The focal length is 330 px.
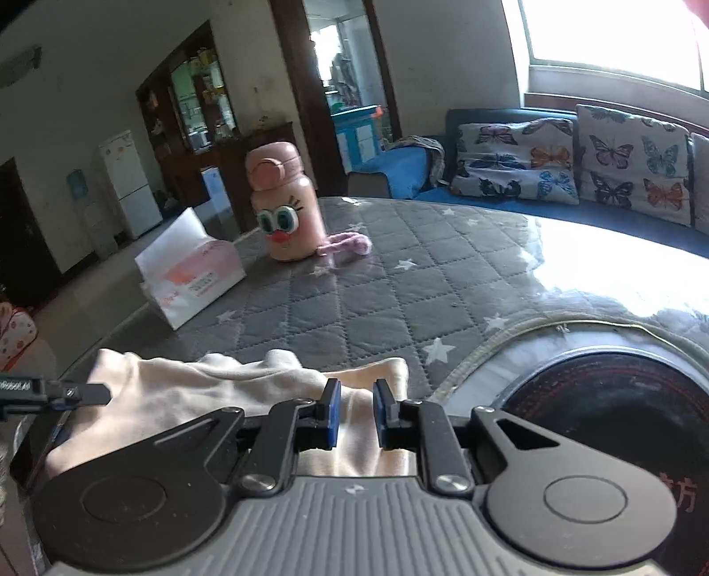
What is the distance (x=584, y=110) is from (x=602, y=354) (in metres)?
1.509

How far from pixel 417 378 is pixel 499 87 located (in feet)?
5.988

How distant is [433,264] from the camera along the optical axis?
36.6 cm

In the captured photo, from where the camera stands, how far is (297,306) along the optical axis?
356mm

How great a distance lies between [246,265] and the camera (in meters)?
0.479

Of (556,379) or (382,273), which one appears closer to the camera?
(556,379)

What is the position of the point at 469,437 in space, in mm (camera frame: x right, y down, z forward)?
(32, 36, 84)

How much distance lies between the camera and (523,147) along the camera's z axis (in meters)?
1.268

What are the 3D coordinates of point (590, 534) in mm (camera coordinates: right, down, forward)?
(39, 38, 34)

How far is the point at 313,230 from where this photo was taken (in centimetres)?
42.1

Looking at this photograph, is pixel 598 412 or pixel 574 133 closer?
pixel 598 412

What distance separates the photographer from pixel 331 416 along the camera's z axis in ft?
0.319

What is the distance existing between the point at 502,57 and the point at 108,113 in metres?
4.662

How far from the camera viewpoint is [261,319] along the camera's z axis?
35.3cm

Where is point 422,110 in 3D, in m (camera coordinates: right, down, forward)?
(0.397, -1.150, 1.647)

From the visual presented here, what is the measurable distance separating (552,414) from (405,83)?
1982 millimetres

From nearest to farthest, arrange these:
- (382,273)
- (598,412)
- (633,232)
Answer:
(598,412) → (382,273) → (633,232)

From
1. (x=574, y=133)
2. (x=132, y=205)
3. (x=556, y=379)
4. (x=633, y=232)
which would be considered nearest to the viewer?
(x=556, y=379)

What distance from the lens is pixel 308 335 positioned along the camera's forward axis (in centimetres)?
31.3

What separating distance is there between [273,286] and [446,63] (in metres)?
1.789

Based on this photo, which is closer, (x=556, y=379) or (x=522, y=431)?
(x=522, y=431)

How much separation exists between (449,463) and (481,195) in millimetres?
1507

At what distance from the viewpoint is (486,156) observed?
1.381 meters
